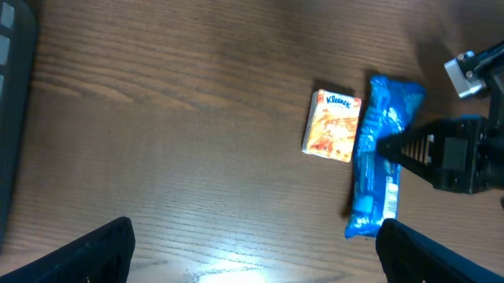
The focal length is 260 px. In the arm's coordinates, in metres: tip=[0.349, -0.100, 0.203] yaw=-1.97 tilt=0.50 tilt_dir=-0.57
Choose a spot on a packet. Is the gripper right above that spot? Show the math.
Packet: at (335, 108)
Where the gripper would land: (236, 177)
Offset right in the image ≈ 0.107 m
Offset up in the image ≈ 0.079 m
Image right, in the arm's axes = (cos(yaw), sin(yaw)) = (cos(-1.97), sin(-1.97)) = (-0.389, -0.921)
Image up, in the arm's axes = (-sin(yaw), cos(yaw)) = (0.921, -0.389)
Move = offset right · image right + offset up · image up = 0.107 · (-0.389, -0.921) + 0.079 · (0.921, -0.389) = (0.031, -0.129) m
New position = tip + move = (0.349, -0.100) + (0.031, -0.129) = (0.380, -0.229) m
Length of the move = √(0.031² + (-0.129)²) = 0.133 m
Lined up (within 0.02 m)? 0.133 ≥ 0.02, so no
